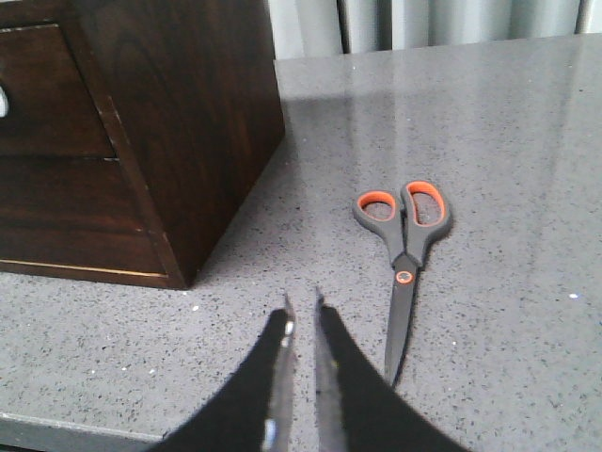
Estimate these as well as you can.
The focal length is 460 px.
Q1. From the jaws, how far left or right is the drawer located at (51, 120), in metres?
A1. 0.148m to the left

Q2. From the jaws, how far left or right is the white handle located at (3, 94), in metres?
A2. 0.173m to the left

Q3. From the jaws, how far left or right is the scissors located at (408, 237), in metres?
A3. 0.082m to the right

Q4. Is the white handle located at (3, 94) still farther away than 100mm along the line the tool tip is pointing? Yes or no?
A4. yes

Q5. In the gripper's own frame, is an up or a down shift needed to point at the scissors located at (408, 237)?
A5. down

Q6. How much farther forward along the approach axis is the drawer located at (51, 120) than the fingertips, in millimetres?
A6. 182mm

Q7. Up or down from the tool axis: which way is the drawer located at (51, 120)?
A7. up

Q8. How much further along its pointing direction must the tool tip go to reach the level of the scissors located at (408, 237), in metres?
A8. 0.224m

